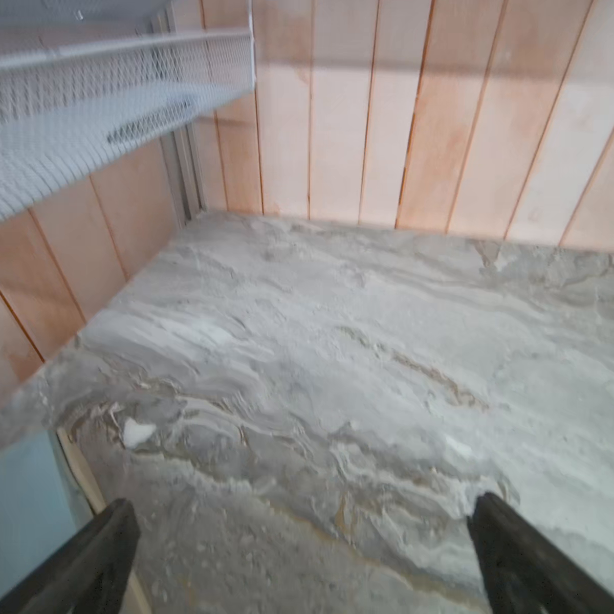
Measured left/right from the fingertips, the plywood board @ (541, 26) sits two hundred fifteen millimetres right.
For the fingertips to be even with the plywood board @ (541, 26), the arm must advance three hundred twenty-eight millimetres.
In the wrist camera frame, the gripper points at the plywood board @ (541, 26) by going up.
